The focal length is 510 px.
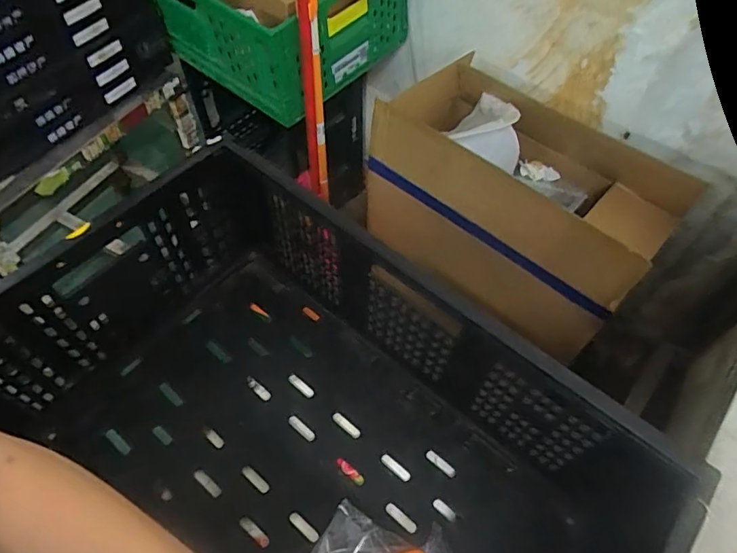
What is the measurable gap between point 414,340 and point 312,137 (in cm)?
66.0

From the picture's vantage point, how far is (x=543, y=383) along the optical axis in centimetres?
46.6

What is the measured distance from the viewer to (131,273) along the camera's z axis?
59.9 cm

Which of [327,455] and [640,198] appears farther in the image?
[640,198]

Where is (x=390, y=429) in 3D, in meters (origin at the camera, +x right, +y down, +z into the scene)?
(0.027, 0.191, 0.635)

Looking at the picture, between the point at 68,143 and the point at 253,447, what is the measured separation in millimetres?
799

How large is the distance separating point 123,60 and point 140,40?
0.194ft

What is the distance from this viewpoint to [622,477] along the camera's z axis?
56.8 cm

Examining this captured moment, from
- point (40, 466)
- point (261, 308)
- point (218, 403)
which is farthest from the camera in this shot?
point (261, 308)

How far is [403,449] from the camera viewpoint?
0.623 meters

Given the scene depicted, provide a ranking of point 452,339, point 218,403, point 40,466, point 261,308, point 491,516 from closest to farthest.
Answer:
point 40,466 → point 452,339 → point 491,516 → point 218,403 → point 261,308

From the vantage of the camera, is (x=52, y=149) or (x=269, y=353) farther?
(x=52, y=149)

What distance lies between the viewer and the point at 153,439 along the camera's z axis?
0.626 meters

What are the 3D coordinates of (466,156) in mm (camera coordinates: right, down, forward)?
(179, -220, 934)

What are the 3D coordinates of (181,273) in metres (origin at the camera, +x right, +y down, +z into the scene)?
(-0.249, -0.004, 0.677)

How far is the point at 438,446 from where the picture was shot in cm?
63.0

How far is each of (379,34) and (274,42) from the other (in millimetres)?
300

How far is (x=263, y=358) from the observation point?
2.251ft

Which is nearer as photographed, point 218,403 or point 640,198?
point 218,403

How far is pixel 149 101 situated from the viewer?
44.49 inches

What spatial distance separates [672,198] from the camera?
97.1cm

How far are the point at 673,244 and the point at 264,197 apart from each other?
91.3 cm

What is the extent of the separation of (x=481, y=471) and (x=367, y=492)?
0.462 feet
